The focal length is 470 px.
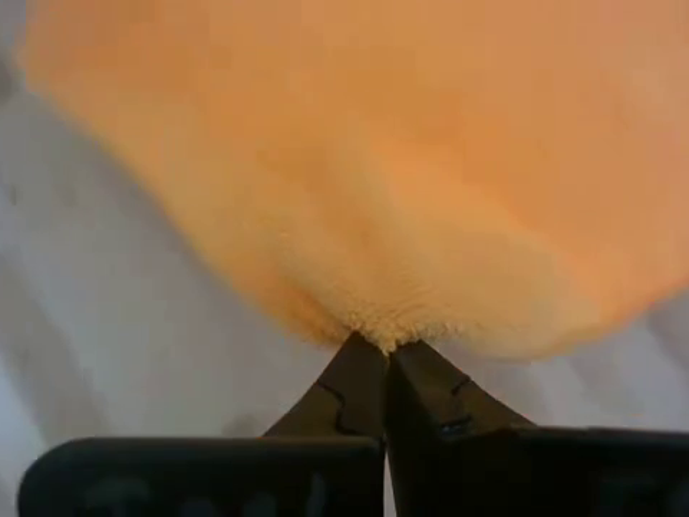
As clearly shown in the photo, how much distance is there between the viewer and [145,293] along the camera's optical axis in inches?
10.23

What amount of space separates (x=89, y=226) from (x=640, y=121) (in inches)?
12.13

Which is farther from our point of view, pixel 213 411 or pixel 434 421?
pixel 213 411

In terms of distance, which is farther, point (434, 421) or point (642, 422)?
point (642, 422)

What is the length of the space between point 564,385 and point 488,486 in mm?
243

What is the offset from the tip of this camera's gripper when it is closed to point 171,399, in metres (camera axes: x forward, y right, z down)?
(0.151, -0.105, 0.061)

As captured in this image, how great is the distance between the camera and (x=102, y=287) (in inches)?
10.23

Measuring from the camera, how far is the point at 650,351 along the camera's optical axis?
25.9 cm

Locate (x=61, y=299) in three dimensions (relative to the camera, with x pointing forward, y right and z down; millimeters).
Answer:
(260, -163, 24)

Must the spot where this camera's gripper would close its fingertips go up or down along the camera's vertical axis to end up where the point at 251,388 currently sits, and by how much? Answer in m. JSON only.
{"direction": "down", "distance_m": 0.054}

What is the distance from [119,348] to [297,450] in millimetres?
261

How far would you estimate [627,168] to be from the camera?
0.248 m

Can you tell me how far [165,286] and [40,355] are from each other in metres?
0.084

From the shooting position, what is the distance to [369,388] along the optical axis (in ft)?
0.246

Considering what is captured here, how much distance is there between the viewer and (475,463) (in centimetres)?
4.9

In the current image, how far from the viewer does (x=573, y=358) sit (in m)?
0.259

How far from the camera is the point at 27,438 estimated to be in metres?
0.261

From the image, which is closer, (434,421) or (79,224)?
(434,421)

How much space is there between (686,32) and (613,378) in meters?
0.189

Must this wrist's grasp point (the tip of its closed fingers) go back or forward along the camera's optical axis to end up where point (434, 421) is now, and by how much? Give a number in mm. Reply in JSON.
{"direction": "back", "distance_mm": 47}

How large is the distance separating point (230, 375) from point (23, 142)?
17.9cm

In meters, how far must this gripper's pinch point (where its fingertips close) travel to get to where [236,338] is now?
0.167

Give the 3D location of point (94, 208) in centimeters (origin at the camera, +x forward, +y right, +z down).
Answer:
(26.0, -14.3, -2.8)

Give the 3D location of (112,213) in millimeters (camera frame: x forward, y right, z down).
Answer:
(260, -132, -26)

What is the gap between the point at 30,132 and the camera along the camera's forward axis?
0.851 feet
